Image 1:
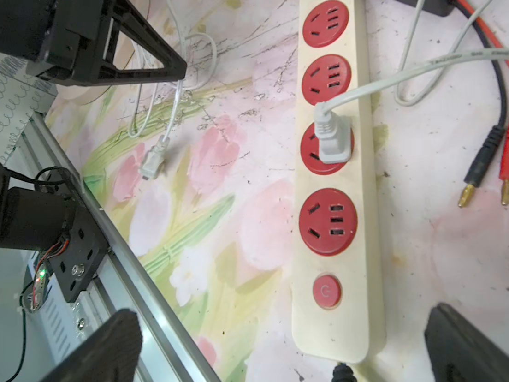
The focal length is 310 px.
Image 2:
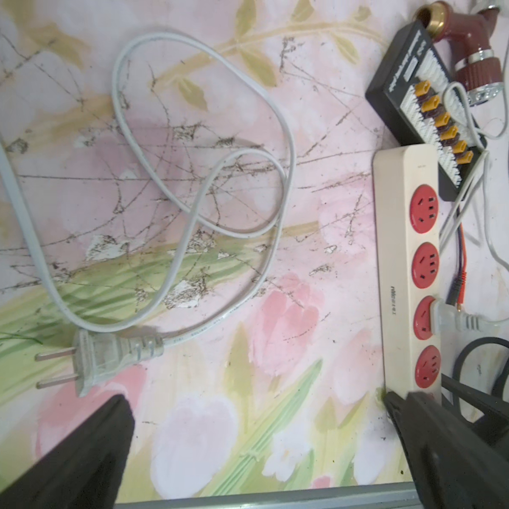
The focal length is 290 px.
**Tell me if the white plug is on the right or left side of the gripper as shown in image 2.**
left

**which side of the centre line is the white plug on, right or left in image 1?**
right

